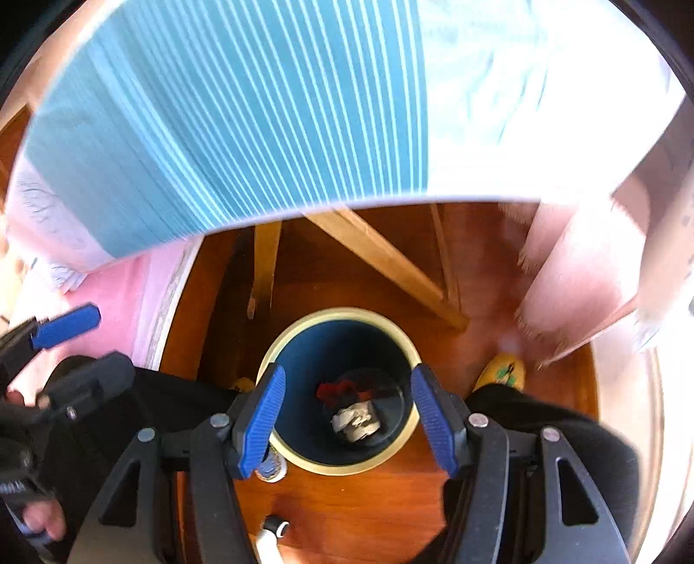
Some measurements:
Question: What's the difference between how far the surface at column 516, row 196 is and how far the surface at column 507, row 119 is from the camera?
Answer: Estimated 3.1 cm.

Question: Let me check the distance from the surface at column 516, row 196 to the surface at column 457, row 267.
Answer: Approximately 60.6 cm.

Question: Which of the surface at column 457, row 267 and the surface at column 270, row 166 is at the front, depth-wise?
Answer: I'd say the surface at column 270, row 166.

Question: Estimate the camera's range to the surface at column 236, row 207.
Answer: Depth: 11.4 cm.

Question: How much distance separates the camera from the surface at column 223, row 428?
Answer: About 6.9 cm from the camera.

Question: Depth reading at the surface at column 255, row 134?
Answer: Close to 8.0 cm.

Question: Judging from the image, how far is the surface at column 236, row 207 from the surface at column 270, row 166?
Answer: Straight line: 3.1 cm.

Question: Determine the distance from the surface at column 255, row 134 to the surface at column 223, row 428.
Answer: It comes to 10.2 cm.

